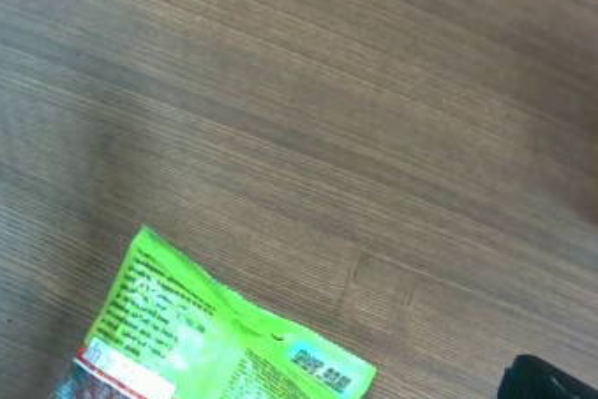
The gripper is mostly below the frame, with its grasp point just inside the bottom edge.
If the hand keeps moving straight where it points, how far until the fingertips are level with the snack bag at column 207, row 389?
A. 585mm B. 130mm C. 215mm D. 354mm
B.
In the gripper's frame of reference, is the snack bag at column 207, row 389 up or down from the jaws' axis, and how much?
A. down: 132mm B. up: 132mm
A.
